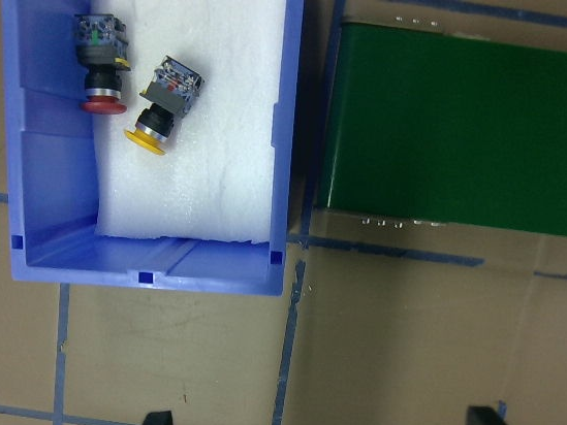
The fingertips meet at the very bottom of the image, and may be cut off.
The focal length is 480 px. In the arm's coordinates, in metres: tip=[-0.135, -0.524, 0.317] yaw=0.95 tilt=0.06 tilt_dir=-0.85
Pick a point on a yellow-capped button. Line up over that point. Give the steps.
Yellow-capped button: at (160, 102)
Spot straight below the gripper: (297, 249)
Gap right in the image ≈ -0.114 m
Gap up in the image ≈ 0.139 m
Image right, in the arm's axes = (cos(yaw), sin(yaw)) = (cos(0.95), sin(0.95)) = (0.582, 0.813)
Image up, in the arm's axes = (-sin(yaw), cos(yaw)) = (-0.813, 0.582)
Move = gap right · image right + gap up · image up = -0.114 · (0.582, 0.813) + 0.139 · (-0.813, 0.582) = (-0.179, -0.012) m
Target = tip + move = (-0.135, -0.524) + (-0.179, -0.012) = (-0.314, -0.536) m
Length of the move = √((-0.179)² + (-0.012)²) = 0.179 m
Lined up before moving (within 0.02 m)? 0.179 ≥ 0.02, so no
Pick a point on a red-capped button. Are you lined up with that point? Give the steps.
Red-capped button: at (103, 73)
Spot straight below the gripper: (297, 249)
Gap right in the image ≈ -0.162 m
Gap up in the image ≈ 0.165 m
Image right, in the arm's axes = (cos(yaw), sin(yaw)) = (cos(0.95), sin(0.95)) = (0.582, 0.813)
Image up, in the arm's axes = (-sin(yaw), cos(yaw)) = (-0.813, 0.582)
Move = gap right · image right + gap up · image up = -0.162 · (0.582, 0.813) + 0.165 · (-0.813, 0.582) = (-0.228, -0.036) m
Target = tip + move = (-0.135, -0.524) + (-0.228, -0.036) = (-0.363, -0.560) m
Length of the move = √((-0.228)² + (-0.036)²) = 0.231 m
Lined up (within 0.02 m)? 0.231 ≥ 0.02, so no
